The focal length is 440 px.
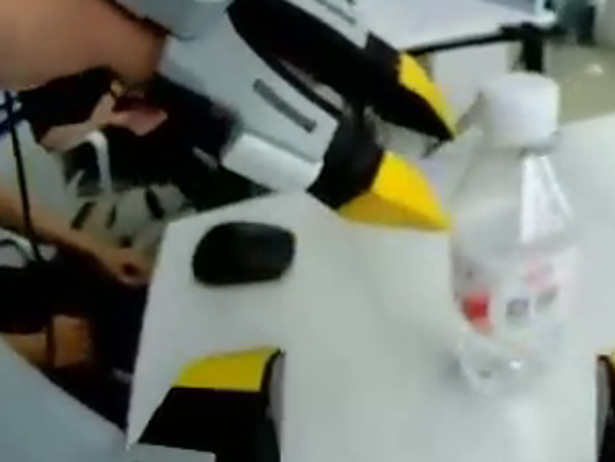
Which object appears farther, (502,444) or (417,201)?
(502,444)

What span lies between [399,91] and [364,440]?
188mm

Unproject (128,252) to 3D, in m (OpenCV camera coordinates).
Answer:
(-0.358, 0.052, 0.822)

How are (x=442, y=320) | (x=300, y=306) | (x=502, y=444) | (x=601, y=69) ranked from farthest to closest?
(x=601, y=69), (x=300, y=306), (x=442, y=320), (x=502, y=444)

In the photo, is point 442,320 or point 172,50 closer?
point 172,50

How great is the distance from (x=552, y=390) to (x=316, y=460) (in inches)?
5.50

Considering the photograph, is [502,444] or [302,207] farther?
[302,207]

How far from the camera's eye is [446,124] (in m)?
0.200

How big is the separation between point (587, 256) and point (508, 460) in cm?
18.3

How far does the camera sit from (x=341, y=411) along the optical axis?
24.8 centimetres

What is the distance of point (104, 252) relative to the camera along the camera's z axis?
2.697 ft

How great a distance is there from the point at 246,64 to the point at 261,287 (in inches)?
9.61

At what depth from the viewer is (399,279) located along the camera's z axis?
1.082 ft

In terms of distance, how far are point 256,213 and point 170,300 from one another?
0.453 ft

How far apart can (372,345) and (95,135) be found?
130.6 cm

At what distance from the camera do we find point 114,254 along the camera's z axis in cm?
81.7

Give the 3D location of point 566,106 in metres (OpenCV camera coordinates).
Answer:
(1.558, -0.747, 2.246)

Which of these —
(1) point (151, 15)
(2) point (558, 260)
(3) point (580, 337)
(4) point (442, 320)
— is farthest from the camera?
(4) point (442, 320)

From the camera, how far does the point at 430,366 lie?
0.257m

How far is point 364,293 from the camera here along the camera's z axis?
1.071 ft

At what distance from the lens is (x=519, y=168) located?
14.8 cm

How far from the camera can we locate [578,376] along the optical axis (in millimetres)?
213

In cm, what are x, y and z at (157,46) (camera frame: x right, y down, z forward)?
(-5.1, -5.6, 12.7)
